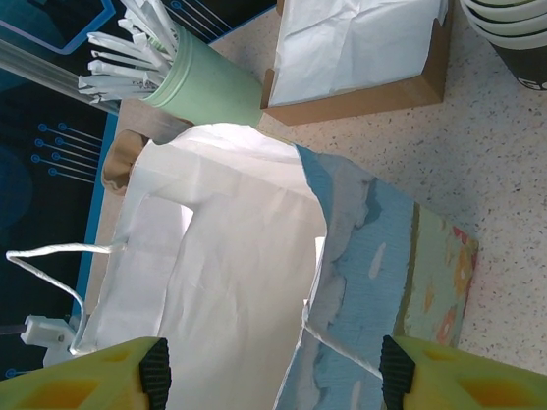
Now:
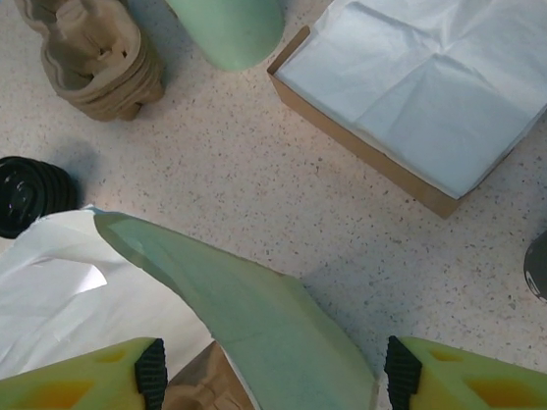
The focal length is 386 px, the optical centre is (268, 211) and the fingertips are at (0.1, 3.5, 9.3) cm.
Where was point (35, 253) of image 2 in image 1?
[143, 193]
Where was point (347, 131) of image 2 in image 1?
[329, 98]
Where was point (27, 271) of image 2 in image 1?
[145, 208]
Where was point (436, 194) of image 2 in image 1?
[410, 84]
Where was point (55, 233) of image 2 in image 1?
[148, 177]
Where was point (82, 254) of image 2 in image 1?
[172, 195]
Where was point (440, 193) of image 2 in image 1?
[410, 80]
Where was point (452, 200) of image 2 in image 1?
[420, 77]
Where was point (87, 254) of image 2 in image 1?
[175, 195]
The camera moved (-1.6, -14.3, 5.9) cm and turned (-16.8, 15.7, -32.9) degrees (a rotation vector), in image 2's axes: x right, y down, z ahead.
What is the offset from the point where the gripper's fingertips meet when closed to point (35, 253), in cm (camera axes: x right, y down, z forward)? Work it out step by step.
Match in image 1: (143, 193)
Lens distortion: small
Without the rotation = (143, 193) rotated by (16.8, -15.7, 32.9) degrees = (74, -48)
Disparity in y = -48 - 253 = -301 px
Pixels from centre = -48 - 211 = -259 px
Depth = (focal length * move down - pixels from centre * move ahead) / disparity = (386 * (-14.3) - (-259) * 5.9) / (-301) = (-5519.8 - (-1528.1)) / (-301) = -3991.7 / (-301) = 13.3 cm
Right of the camera = (x - centre x) * depth / focal length = (35 - 268) * 13.3 / 386 = -8.0 cm
Down from the camera = (y - centre y) * depth / focal length = (253 - 211) * 13.3 / 386 = 1.4 cm
Offset = (right, down, depth) - fingertips = (-8.0, 1.4, 13.3) - (0.1, 3.5, 9.3) = (-8.1, -2.1, 4.0) cm
Between the fingers? no
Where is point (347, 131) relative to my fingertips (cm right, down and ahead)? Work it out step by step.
Match in image 1: (329, 98)
Lens distortion: small
Without the rotation = (329, 98) rotated by (16.8, -15.7, 32.9) degrees = (319, 0)
Disparity in y = 0 - 131 = -131 px
Pixels from centre = 0 - 211 = -211 px
Depth = (focal length * move down - pixels from centre * move ahead) / disparity = (386 * (-14.3) - (-211) * 5.9) / (-131) = (-5519.8 - (-1244.9)) / (-131) = -4274.9 / (-131) = 32.6 cm
Right of the camera = (x - centre x) * depth / focal length = (347 - 268) * 32.6 / 386 = 6.7 cm
Down from the camera = (y - centre y) * depth / focal length = (131 - 211) * 32.6 / 386 = -6.8 cm
Offset = (right, down, depth) - fingertips = (6.7, -6.8, 32.6) - (0.1, 3.5, 9.3) = (6.6, -10.3, 23.3) cm
Between the fingers? no
